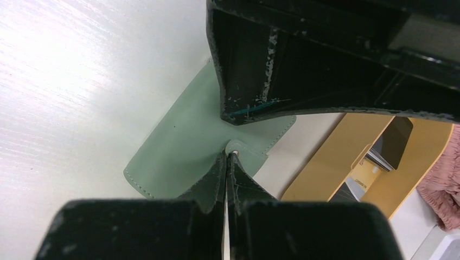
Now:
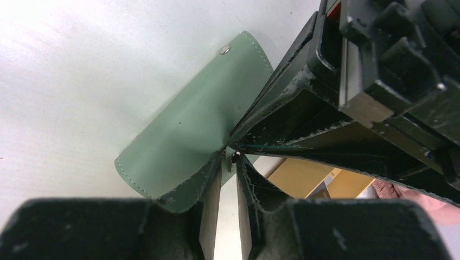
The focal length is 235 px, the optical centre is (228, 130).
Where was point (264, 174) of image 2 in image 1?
[282, 184]
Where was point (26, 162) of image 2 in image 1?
[50, 173]
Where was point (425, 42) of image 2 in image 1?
out of view
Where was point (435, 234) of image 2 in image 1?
on the gripper
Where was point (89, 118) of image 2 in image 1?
[99, 131]
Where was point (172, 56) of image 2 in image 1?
[164, 70]
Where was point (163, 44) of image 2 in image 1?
[155, 60]
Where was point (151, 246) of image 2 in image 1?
on the gripper
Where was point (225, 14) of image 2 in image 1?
hidden
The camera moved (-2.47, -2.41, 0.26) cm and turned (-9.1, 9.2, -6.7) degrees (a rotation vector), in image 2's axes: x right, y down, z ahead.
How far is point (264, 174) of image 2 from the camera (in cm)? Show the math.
Same point in image 1: (282, 184)
Lens distortion: small
Corrected for the turn = (282, 184) rotated by (9.1, -9.2, 6.7) degrees = (238, 149)
Disparity in x = 238 - 264 = -26 px
Pixels from centre = 238 - 228 = 10 px
Depth = (focal length × move right - pixels from centre × move ahead) / disparity = (235 × (-2.47) - 10 × 0.26) / (-26) = (-580.45 - 2.6) / (-26) = -583.05 / (-26) = 22.4 cm
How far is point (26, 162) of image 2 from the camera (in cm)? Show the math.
Same point in image 1: (50, 173)
Lens distortion: small
Corrected for the turn = (50, 173) rotated by (9.1, -9.2, 6.7) degrees = (-18, 113)
Disparity in y = 113 - 162 = -49 px
Pixels from centre = 113 - 130 = -17 px
Depth = (focal length × move down - pixels from centre × move ahead) / disparity = (235 × (-2.41) - (-17) × 0.26) / (-49) = (-566.35 - (-4.42)) / (-49) = -561.93 / (-49) = 11.5 cm
